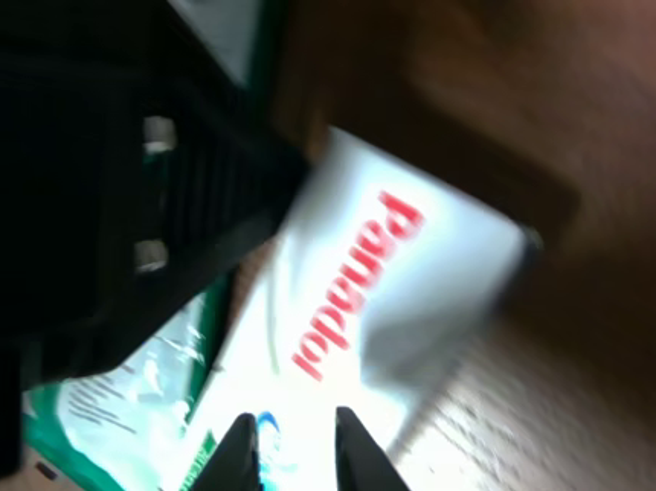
the box near (388,307) L/R of the gripper - right
Wrist-cam up/down from the gripper's centerline toward the box near (388,307) - up
the box near (388,307) distance along gripper axis - 40 mm
